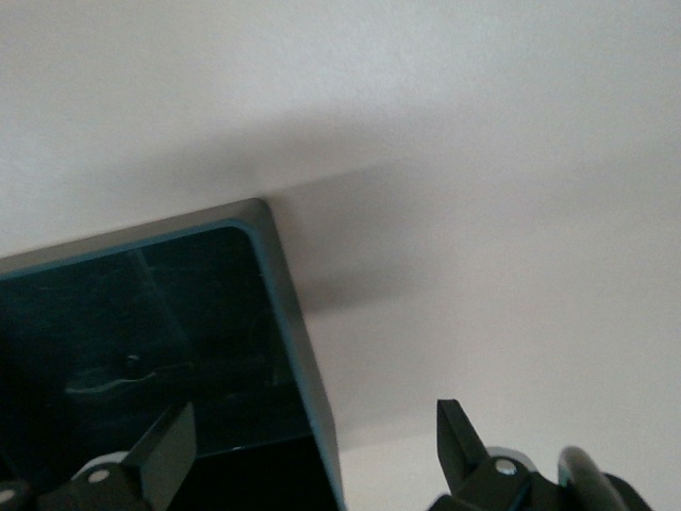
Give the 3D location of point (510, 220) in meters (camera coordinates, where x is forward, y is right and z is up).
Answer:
(0.320, 0.130, 0.028)

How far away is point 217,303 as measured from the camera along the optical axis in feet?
1.09

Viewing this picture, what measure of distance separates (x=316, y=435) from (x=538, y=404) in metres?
0.23

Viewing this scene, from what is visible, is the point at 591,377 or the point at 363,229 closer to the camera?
the point at 363,229

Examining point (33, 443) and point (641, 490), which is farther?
point (641, 490)

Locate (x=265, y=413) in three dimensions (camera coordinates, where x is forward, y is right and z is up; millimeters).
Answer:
(371, -70, -141)

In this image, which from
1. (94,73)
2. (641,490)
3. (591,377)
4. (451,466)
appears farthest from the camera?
(641,490)

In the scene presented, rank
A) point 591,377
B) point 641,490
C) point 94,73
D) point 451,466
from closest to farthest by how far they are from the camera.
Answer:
point 451,466
point 94,73
point 591,377
point 641,490

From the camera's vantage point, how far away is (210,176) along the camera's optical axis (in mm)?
301

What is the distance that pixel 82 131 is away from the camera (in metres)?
0.29

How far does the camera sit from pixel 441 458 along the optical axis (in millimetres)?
143

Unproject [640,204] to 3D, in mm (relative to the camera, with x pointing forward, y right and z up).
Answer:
(318, 232, 41)

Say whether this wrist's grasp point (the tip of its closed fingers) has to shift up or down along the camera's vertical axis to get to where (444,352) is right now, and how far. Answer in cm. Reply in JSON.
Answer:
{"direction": "down", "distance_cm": 2.4}

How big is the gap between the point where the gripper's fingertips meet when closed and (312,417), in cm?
9.8

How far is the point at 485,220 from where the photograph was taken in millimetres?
319

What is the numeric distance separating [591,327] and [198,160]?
35.0 cm

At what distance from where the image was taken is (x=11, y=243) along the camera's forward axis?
1.031 ft

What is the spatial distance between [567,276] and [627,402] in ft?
0.51

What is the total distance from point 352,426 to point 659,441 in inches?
11.92

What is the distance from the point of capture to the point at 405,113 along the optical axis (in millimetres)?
290

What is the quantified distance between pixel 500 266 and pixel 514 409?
0.15 m

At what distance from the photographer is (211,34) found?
27.0cm

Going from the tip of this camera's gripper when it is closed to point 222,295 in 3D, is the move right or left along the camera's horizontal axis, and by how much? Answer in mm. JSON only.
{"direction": "left", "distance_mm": 86}

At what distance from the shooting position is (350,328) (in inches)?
13.69

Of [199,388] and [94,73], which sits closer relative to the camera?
[94,73]

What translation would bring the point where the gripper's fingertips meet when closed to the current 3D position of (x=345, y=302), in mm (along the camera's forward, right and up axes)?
(176, 13, 22)

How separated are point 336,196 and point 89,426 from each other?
305mm
